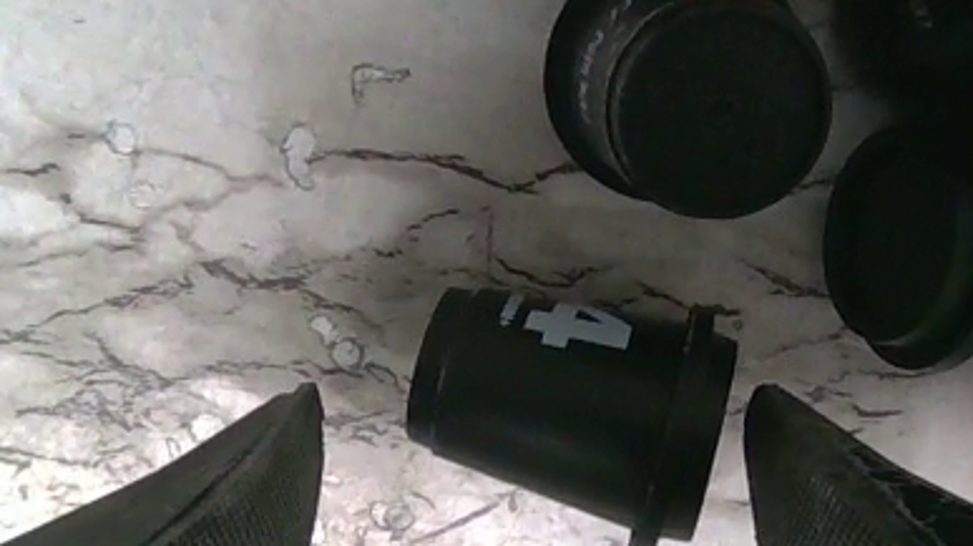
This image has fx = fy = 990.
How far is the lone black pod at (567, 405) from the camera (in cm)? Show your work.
True span ≈ 4.3 cm
Edge pixels: (415, 367), (717, 443)
Span in the image = √((717 − 415)² + (443 − 367)²) = 311 px
Depth = focal length × true span ÷ span in the image = 990 × 4.3 ÷ 311 = 13.7 cm
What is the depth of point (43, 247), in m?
0.15
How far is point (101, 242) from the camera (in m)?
0.15
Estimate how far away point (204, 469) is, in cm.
10.8
